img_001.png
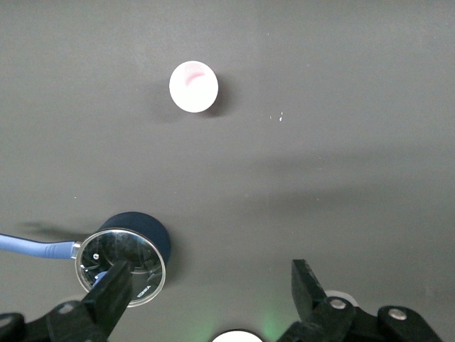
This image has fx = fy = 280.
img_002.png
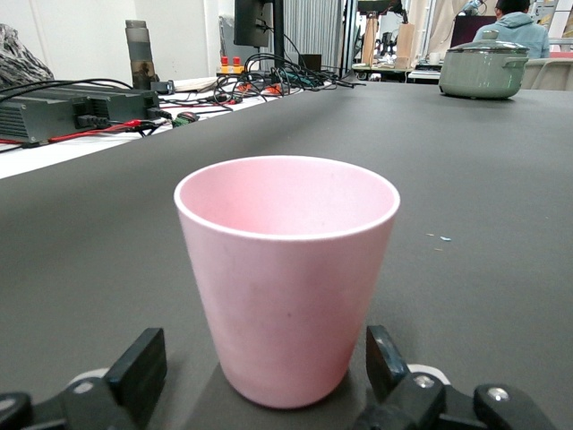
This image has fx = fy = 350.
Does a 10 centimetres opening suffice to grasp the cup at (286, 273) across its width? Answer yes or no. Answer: Yes
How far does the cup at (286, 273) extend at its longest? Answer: 9.8 centimetres
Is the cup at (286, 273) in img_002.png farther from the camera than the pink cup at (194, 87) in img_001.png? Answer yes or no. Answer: No
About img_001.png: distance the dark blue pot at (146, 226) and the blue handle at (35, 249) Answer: 19.6 centimetres
